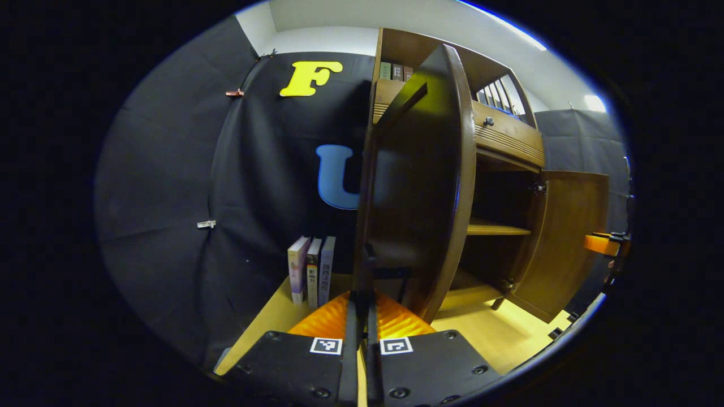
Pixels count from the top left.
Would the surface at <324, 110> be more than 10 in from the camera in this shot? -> yes
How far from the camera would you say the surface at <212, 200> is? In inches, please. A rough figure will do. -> About 25 in.
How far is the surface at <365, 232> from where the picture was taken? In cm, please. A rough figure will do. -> It's about 36 cm away.
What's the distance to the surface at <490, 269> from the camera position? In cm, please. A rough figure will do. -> About 56 cm from the camera.
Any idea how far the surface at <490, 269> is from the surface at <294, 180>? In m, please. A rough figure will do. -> roughly 0.95 m
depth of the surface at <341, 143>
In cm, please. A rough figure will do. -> I'd say 75 cm.
